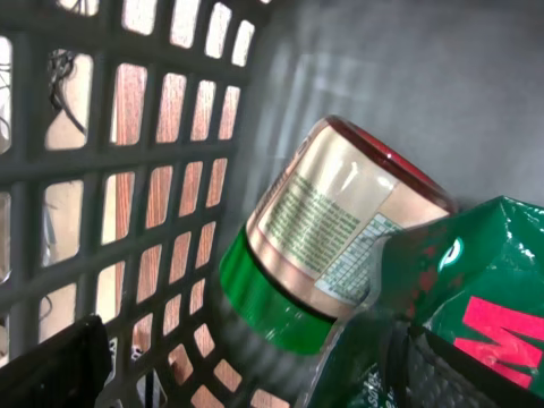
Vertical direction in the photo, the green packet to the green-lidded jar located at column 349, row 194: up.
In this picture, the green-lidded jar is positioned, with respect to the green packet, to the left.
